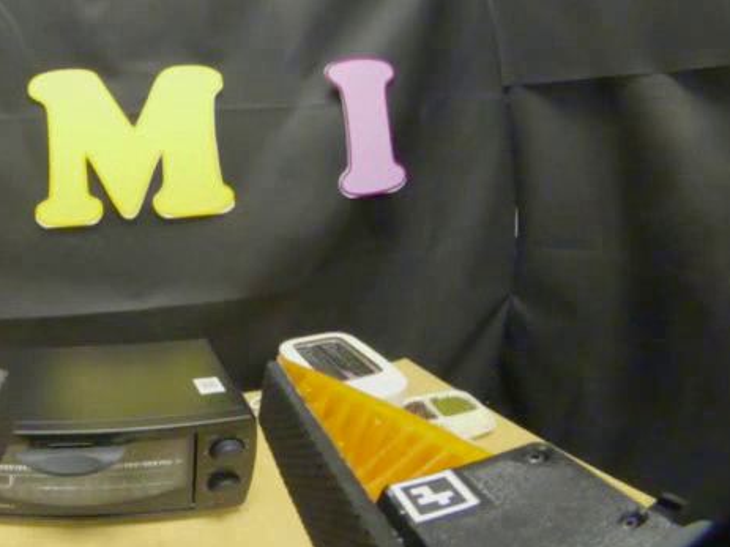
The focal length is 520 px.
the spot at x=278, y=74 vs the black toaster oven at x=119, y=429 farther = The spot at x=278, y=74.
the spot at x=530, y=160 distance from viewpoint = 121.5 cm.
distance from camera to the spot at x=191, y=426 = 46.7 cm.
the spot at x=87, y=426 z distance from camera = 42.8 cm.
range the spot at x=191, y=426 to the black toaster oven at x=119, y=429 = 7.0 cm.
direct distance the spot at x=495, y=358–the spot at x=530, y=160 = 57.1 cm.
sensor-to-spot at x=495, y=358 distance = 136.5 cm.
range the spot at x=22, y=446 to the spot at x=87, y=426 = 6.9 cm.
